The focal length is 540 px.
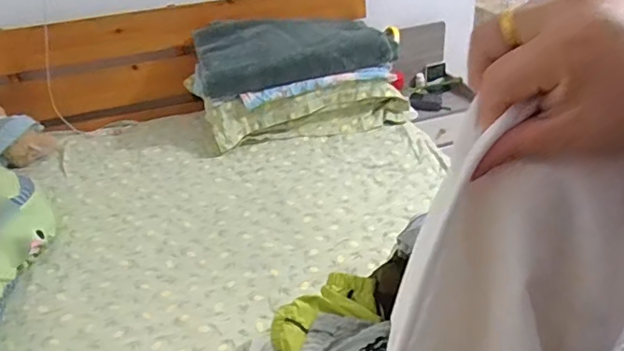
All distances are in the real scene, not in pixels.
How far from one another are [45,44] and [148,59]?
0.320 meters

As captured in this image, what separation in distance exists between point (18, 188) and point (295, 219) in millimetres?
693

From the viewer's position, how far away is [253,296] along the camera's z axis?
117.2 cm

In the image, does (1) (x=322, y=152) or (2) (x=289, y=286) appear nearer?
(2) (x=289, y=286)

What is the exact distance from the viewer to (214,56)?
173.9cm

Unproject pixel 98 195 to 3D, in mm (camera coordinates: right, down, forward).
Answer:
(-600, 56, 1531)

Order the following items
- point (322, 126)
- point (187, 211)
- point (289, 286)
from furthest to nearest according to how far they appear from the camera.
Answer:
point (322, 126)
point (187, 211)
point (289, 286)

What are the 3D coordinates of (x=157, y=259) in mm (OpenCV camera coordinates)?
(-370, 201, 1300)

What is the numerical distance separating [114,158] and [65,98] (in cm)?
28.9

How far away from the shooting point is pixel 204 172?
1.614 metres

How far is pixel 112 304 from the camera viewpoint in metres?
1.176

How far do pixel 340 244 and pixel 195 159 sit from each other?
60.9 centimetres

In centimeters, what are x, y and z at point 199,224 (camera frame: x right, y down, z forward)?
(-29.3, 12.7, 141.2)

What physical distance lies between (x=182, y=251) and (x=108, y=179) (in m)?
0.432

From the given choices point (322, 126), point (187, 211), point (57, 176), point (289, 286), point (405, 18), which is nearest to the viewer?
point (289, 286)

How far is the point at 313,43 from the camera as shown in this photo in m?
1.693

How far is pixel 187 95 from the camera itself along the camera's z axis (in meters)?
1.943

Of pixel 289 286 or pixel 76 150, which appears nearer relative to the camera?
pixel 289 286

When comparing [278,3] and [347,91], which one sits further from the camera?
[278,3]

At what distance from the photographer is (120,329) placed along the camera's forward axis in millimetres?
1108

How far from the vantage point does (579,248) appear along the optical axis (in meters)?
0.311

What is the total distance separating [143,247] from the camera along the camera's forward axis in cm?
134.1

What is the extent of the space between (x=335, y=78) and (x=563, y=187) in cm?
142.6
